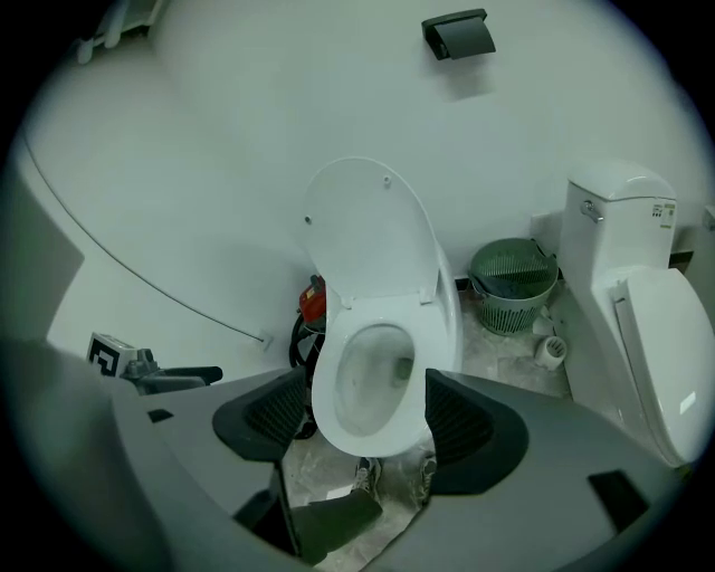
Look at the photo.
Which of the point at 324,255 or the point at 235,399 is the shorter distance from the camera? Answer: point at 235,399
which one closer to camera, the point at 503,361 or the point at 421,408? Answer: point at 421,408
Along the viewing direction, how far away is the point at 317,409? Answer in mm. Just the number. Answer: 390
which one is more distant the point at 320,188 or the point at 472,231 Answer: point at 472,231
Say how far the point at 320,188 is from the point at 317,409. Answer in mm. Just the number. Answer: 585
